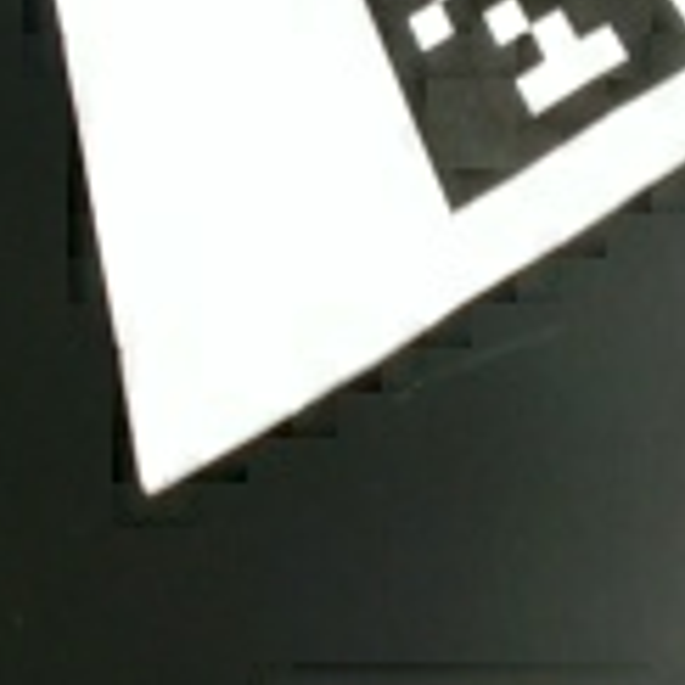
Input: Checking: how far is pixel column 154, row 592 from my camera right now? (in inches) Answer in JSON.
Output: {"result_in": 4.6}
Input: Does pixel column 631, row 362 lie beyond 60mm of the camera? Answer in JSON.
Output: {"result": true}
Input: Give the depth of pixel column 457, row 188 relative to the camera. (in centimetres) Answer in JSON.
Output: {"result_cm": 14.0}
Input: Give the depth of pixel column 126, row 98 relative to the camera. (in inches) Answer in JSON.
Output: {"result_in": 6.2}
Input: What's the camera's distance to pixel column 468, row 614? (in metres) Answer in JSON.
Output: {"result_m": 0.109}
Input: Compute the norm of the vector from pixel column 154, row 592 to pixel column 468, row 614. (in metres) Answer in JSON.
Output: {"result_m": 0.041}
